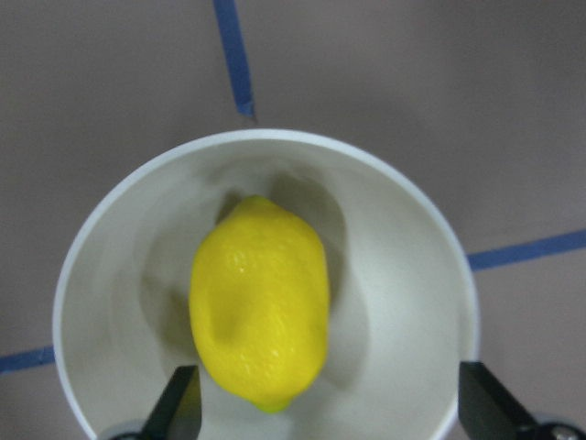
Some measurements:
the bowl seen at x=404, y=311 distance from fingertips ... 2 inches
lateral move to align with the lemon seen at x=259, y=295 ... 1 inch to the left
